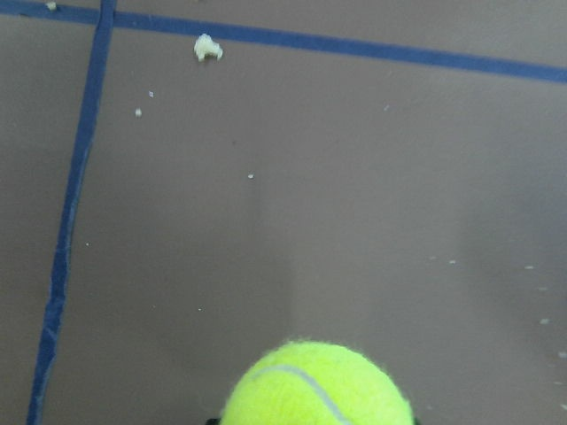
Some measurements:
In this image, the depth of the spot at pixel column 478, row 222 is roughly 243 mm.
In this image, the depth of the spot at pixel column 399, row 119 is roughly 247 mm.
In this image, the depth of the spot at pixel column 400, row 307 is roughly 235 mm.
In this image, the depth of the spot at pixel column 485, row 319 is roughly 237 mm.
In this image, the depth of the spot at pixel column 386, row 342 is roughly 233 mm.
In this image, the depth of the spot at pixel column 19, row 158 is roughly 236 mm.
